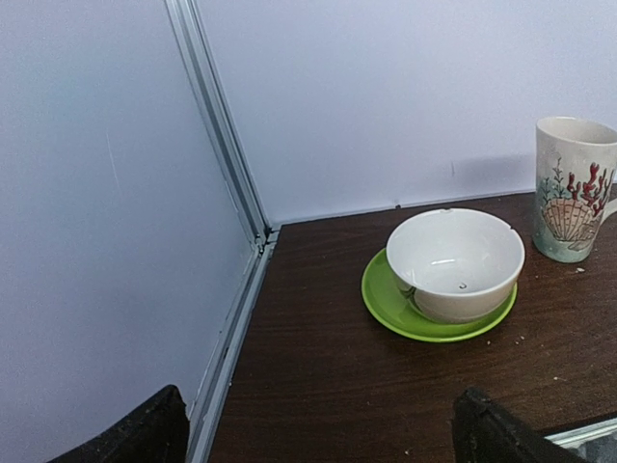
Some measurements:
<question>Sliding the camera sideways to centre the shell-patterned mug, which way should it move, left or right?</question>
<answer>right</answer>
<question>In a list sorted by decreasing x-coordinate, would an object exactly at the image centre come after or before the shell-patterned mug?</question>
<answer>after</answer>
